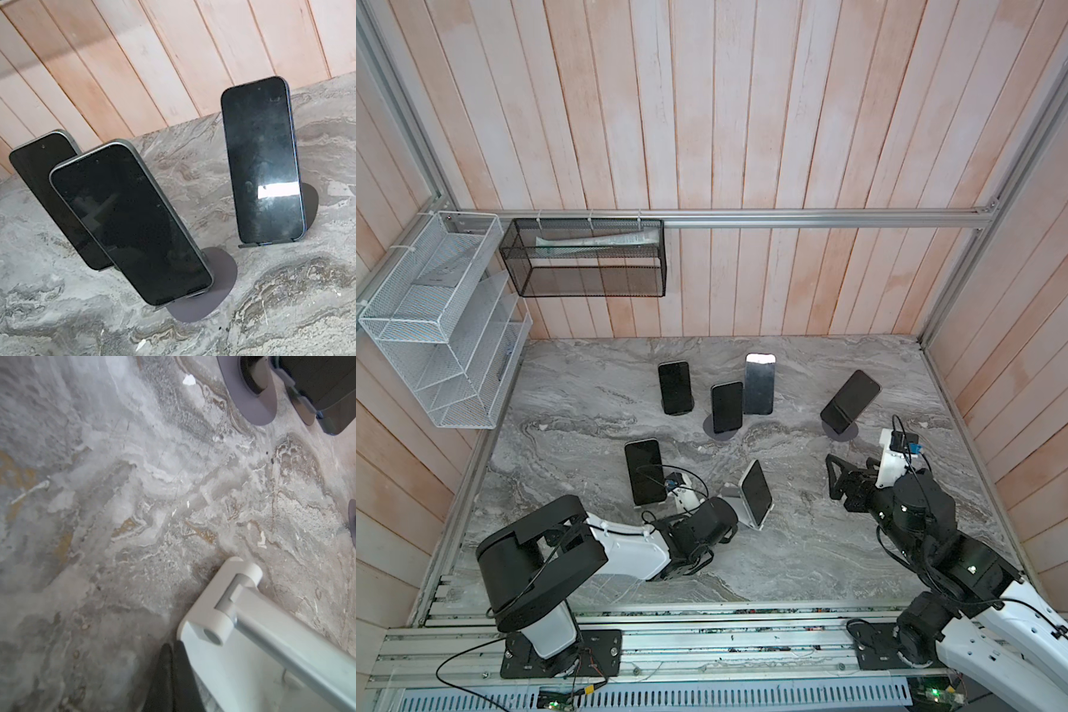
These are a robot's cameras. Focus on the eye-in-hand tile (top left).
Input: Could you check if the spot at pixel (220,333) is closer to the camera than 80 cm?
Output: Yes
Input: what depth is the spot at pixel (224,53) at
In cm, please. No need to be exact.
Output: 64
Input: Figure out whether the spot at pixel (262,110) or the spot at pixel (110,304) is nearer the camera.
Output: spot at pixel (262,110)
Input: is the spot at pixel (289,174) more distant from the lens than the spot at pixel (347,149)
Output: No
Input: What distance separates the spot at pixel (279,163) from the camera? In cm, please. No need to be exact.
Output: 39
